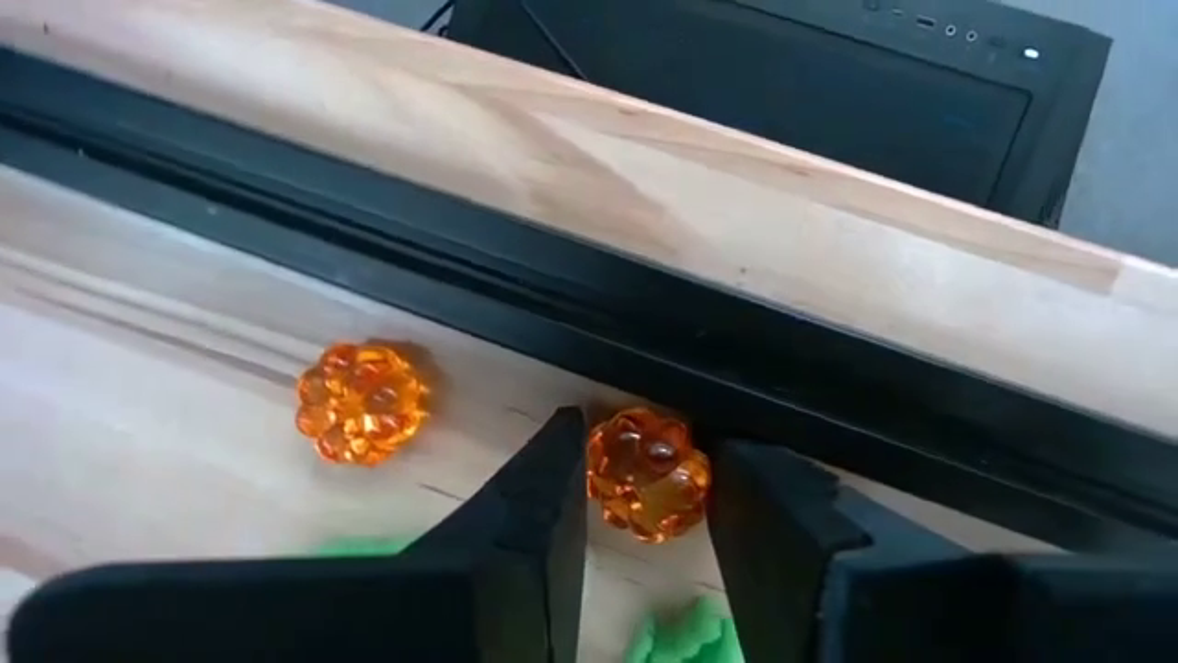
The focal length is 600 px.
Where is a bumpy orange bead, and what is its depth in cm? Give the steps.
Position in the image: (365, 400)
Edges: (299, 403), (431, 403)
Apparent size = 431 - 299 = 132 px
True size ≈ 2.4 cm
Depth = focal length × true size / apparent size = 600 × 2.4 / 132 = 10.9 cm
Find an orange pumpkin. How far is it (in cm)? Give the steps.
Position in the image: (648, 472)
Edges: (612, 416), (680, 532)
Apparent size = √((680 - 612)² + (532 - 416)²) = 134 px
True size ≈ 2.3 cm
Depth = focal length × true size / apparent size = 600 × 2.3 / 134 = 10.3 cm
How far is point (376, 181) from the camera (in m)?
0.098
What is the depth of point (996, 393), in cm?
8.8
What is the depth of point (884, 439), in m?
0.094
